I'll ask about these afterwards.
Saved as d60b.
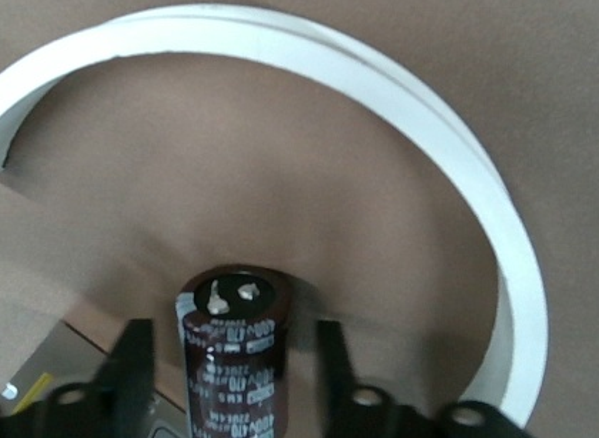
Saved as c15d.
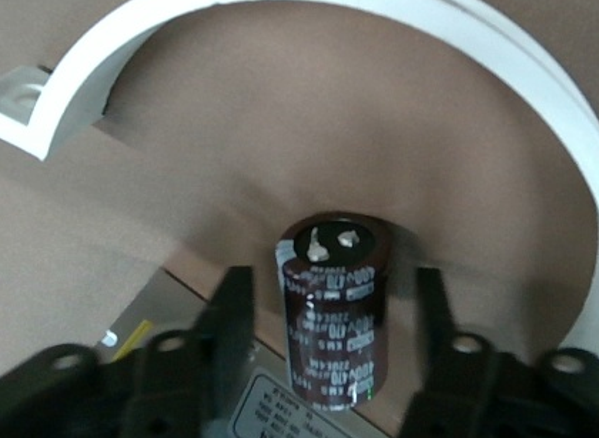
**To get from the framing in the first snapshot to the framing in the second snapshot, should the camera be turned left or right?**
Left.

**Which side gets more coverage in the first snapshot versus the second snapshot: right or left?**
Right.

